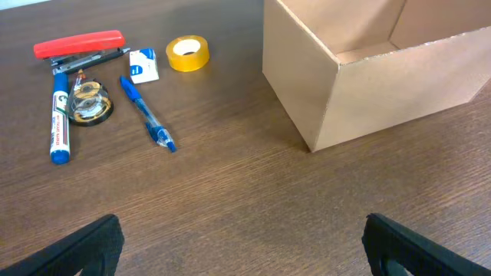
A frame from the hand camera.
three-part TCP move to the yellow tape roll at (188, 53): 3 in left, 1 in up, 10 in forward
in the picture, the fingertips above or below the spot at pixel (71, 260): above
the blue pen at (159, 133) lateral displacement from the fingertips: 3 in left
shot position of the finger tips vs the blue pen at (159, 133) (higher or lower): lower
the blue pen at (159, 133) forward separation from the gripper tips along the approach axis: 6 in
